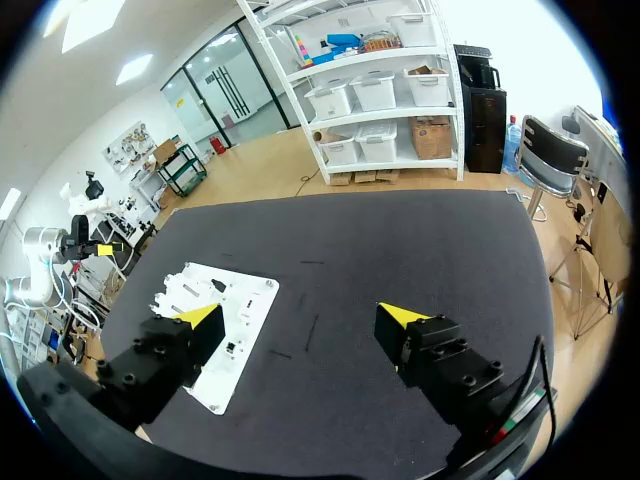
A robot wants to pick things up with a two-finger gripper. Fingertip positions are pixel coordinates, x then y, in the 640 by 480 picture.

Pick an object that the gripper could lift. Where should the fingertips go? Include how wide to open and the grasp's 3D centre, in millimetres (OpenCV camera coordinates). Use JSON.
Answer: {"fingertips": [[243, 325], [272, 292]], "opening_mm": 74, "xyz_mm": [-80, 122, 318]}

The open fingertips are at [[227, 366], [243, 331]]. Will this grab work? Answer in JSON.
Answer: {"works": true}

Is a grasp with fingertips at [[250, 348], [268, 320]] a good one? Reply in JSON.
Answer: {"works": false, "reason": "misses"}

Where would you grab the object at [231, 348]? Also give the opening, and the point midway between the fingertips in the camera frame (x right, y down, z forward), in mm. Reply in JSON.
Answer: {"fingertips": [[230, 365], [244, 333]], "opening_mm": 59, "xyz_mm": [-110, 180, 279]}

